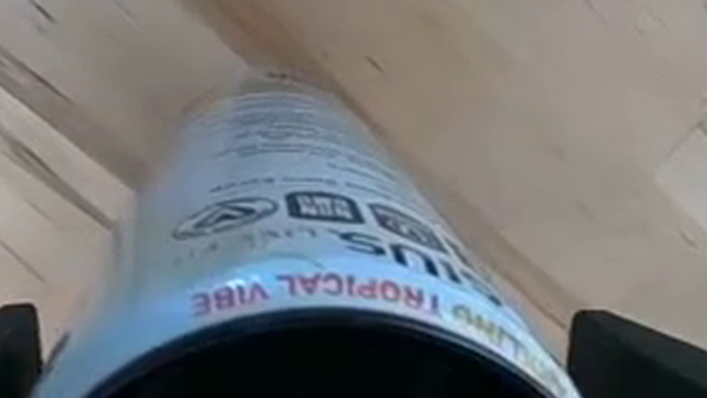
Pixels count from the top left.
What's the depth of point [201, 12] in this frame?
around 20.9 centimeters
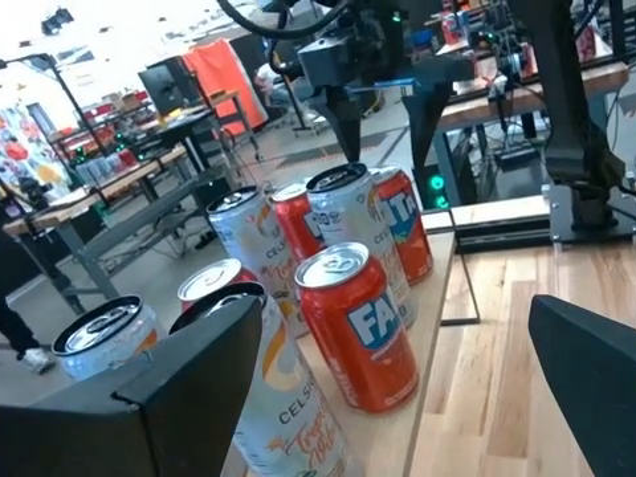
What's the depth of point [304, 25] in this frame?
around 37.6 centimeters
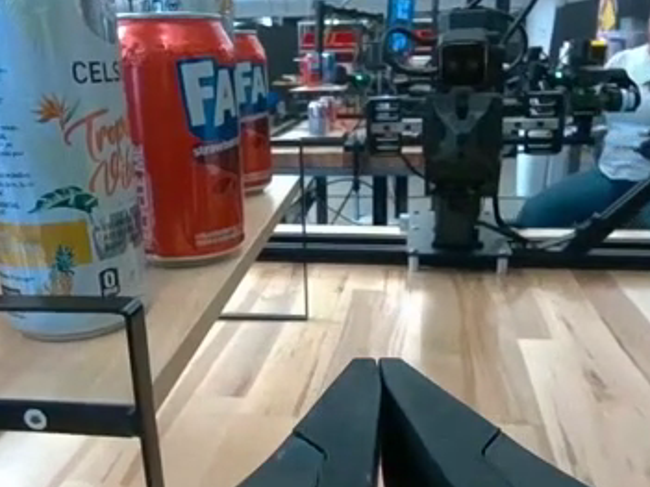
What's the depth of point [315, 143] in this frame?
around 194.3 centimeters
